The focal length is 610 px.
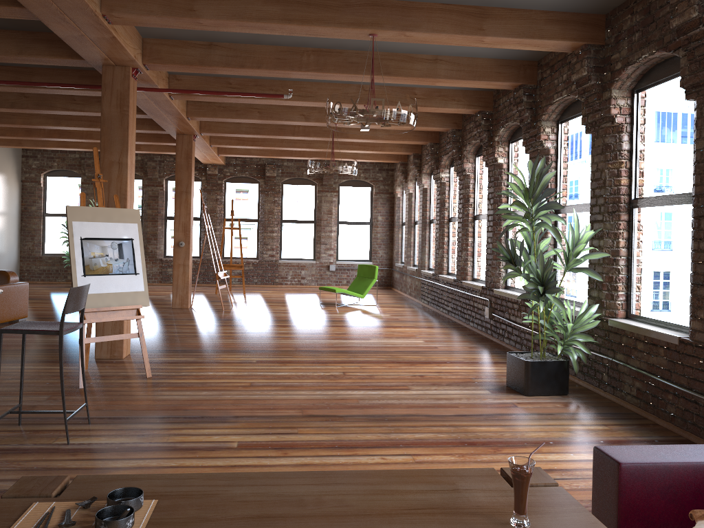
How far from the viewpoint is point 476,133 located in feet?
29.8

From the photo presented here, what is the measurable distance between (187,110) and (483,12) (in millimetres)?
5443

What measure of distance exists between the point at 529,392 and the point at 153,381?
3.33 metres

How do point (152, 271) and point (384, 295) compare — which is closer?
point (384, 295)

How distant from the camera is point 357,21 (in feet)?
17.0

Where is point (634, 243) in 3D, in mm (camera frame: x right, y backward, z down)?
(2449, -5284, 62)

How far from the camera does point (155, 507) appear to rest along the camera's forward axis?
177cm

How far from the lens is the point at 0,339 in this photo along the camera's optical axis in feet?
12.5

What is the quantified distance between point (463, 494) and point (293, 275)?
552 inches

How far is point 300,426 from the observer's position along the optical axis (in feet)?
14.1

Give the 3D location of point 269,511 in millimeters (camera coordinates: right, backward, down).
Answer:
(-239, -1756, 796)

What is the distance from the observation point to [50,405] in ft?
15.3

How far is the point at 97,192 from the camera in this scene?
5.70 m

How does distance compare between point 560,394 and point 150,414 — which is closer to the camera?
point 150,414

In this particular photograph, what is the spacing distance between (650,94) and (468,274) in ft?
16.3

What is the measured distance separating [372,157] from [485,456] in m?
10.8

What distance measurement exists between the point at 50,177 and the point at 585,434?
48.1 feet

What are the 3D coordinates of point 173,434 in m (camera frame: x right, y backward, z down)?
(-1.19, -4.07, 1.33)

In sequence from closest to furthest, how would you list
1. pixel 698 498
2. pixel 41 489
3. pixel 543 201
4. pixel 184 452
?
1. pixel 41 489
2. pixel 698 498
3. pixel 184 452
4. pixel 543 201

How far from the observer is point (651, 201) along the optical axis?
16.5 feet

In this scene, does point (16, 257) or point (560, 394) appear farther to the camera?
point (16, 257)

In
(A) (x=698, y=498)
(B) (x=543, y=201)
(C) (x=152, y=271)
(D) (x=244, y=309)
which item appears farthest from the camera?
(C) (x=152, y=271)

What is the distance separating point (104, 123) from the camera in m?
6.38
